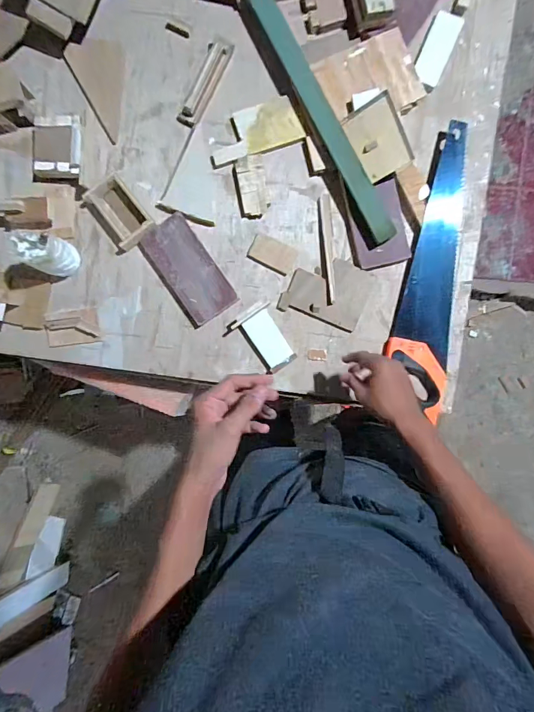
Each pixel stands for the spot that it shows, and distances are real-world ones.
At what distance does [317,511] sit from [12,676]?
1747mm

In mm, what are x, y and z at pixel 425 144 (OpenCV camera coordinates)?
(289, -386, 697)

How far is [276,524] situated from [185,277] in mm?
472

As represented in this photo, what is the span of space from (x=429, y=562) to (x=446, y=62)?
81.9 centimetres

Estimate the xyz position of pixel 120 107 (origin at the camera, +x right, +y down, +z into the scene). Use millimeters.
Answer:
(-275, -465, 714)

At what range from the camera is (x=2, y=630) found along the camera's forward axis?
1370mm

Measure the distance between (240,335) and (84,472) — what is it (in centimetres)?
113.9

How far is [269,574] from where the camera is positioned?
1.050 feet

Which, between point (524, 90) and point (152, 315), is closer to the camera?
point (152, 315)

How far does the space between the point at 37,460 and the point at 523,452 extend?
1.84 m

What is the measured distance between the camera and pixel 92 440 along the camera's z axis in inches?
58.65

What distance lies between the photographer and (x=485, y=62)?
69.9cm

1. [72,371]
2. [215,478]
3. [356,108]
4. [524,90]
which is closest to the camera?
[215,478]

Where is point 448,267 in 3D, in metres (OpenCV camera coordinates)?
(0.327, -0.159, 0.686)

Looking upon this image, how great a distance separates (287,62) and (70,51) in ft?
1.31

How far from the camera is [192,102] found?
691 mm

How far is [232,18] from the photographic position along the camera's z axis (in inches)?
27.76

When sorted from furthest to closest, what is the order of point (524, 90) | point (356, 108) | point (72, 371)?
1. point (524, 90)
2. point (72, 371)
3. point (356, 108)

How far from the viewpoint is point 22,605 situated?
1.42m

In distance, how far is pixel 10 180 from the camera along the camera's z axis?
0.70 meters

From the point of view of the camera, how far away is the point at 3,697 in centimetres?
138.2

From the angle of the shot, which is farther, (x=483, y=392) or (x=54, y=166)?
(x=483, y=392)
